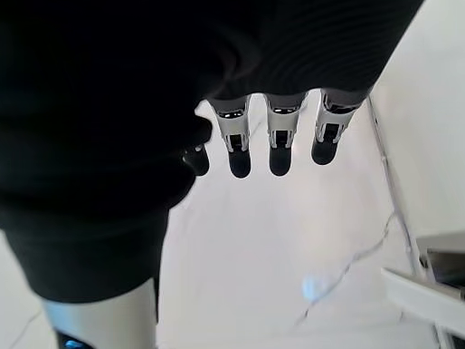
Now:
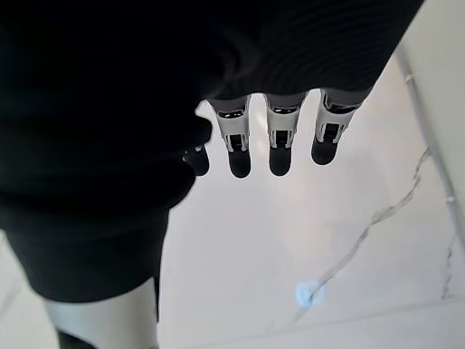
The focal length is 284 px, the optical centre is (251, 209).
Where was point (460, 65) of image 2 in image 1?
[408, 164]
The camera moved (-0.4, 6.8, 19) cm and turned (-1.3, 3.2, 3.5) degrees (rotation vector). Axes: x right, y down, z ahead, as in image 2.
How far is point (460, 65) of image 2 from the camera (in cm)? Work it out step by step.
Match in image 1: (408, 164)
Lens distortion: small
Without the rotation = (408, 164) rotated by (1.3, -3.2, -3.5) degrees = (385, 150)
Shift in y = 150 - 65 = 85 px
Pixels from centre = 150 - 209 = -59 px
Depth = (focal length · move down - pixels from centre · move ahead) / shift = (284 · 6.8 - (-59) · 19) / 85 = (1931.2 - (-1121)) / 85 = 3052.2 / 85 = 35.9 cm
